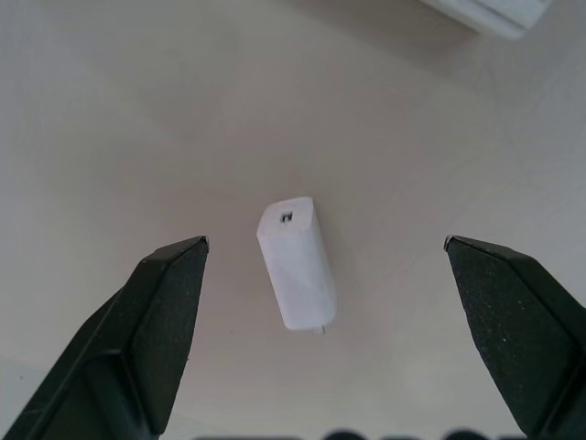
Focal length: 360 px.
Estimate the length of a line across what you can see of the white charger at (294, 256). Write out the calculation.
Actual size ≈ 5.9 cm
Edge pixels: (280, 202), (314, 330)
Size in the image = √((314 - 280)² + (330 - 202)²) = 132 px
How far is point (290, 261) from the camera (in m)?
0.145
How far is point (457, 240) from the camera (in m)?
0.101
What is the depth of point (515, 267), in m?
0.076
